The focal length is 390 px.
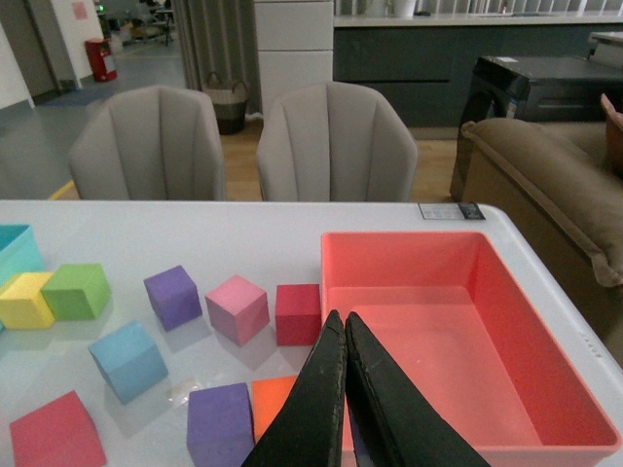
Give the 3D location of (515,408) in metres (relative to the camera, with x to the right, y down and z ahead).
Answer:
(0.239, 0.200, 0.452)

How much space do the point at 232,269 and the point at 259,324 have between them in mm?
163

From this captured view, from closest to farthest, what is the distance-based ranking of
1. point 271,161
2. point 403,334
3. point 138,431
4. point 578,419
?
point 578,419 → point 138,431 → point 403,334 → point 271,161

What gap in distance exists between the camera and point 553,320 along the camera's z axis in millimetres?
577

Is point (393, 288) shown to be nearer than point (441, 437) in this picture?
No

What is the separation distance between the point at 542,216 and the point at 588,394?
96.3 cm

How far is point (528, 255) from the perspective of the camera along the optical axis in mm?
720

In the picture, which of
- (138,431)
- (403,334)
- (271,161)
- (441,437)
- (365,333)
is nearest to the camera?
(441,437)

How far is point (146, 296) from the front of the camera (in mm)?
625

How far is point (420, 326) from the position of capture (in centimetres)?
56.3

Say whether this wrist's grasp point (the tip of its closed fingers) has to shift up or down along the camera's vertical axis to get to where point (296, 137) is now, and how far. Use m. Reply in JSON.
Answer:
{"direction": "up", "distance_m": 0.297}

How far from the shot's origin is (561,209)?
107.5 centimetres

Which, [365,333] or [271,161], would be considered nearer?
[365,333]

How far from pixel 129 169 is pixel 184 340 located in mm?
819

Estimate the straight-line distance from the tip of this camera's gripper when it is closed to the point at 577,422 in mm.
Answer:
395

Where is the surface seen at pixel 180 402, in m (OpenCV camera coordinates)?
(-0.159, 0.199, 0.467)

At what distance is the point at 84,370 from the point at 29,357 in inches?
3.43

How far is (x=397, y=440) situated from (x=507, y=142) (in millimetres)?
1565

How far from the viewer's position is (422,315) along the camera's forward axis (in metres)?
0.579

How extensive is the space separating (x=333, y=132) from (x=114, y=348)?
2.633ft

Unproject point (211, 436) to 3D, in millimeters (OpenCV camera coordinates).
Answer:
(-95, 188, 364)

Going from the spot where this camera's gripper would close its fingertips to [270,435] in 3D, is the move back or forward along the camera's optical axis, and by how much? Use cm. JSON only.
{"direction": "back", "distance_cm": 3.9}

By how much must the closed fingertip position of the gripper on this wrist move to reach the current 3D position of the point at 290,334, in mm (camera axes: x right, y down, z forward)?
(-37, 107, 422)

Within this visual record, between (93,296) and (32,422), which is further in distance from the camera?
(93,296)

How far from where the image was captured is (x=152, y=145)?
1158 mm

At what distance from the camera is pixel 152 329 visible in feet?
1.865

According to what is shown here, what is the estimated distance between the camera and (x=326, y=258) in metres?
0.578
